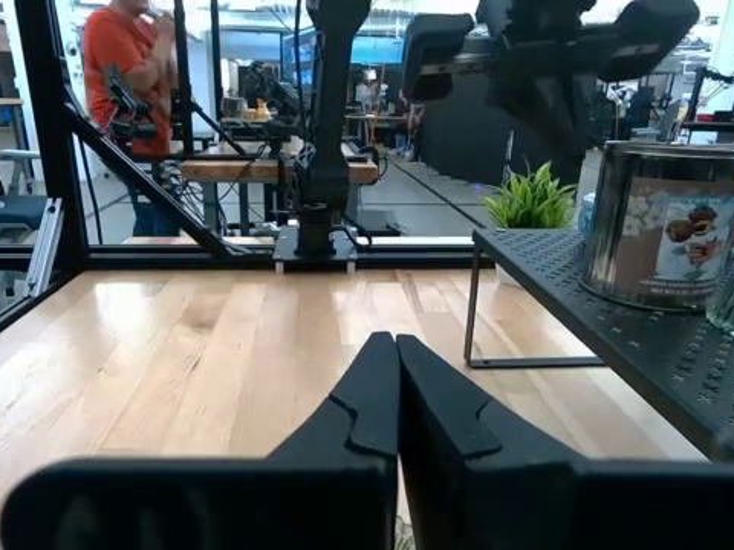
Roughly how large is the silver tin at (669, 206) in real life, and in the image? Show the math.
True size ~ 9.0 cm
Endpoints: (650, 307), (681, 145)
Size in the image = sqrt((681 - 650)**2 + (307 - 145)**2) = 165 px
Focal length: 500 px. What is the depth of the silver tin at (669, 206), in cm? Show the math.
Distance from the camera = focal length * true size / size in the image = 500 * 9.0 / 165 = 27.3 cm
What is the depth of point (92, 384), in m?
0.449
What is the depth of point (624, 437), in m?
0.393
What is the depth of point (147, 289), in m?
0.672
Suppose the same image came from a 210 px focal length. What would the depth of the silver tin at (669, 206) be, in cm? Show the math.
Distance from the camera = focal length * true size / size in the image = 210 * 9.0 / 165 = 11.5 cm
